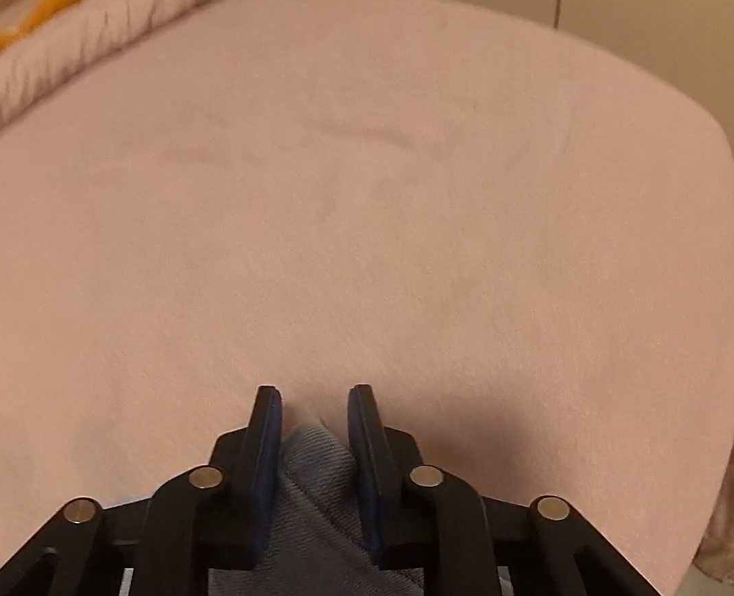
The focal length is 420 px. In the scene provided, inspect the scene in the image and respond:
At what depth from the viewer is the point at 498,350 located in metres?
0.141

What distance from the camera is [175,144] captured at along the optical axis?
0.231 metres

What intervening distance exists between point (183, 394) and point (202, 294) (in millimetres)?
44

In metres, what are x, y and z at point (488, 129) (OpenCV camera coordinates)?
(0.069, -0.091, 0.212)

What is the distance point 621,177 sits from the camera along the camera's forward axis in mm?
188

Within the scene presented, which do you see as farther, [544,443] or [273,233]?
[273,233]

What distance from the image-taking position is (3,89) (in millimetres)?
302

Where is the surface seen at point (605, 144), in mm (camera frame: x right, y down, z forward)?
(141, -86, 204)

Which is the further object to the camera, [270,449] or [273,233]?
[273,233]

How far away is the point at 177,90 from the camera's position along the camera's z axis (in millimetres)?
281

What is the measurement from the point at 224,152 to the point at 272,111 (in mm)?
45

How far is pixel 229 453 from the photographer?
88 millimetres

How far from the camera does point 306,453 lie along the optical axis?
11.6 centimetres

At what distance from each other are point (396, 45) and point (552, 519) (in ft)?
1.052

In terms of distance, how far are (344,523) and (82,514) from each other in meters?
0.070

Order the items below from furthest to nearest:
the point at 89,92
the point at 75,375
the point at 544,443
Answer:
the point at 89,92 → the point at 75,375 → the point at 544,443

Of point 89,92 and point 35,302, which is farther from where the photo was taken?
point 89,92

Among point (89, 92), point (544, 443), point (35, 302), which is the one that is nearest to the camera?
point (544, 443)

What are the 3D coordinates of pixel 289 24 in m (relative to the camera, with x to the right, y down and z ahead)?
(-0.066, -0.261, 0.336)

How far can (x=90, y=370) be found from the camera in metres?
0.144

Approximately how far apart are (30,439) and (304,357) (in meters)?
0.125

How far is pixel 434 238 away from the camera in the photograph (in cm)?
17.0

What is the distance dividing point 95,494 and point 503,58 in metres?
0.351
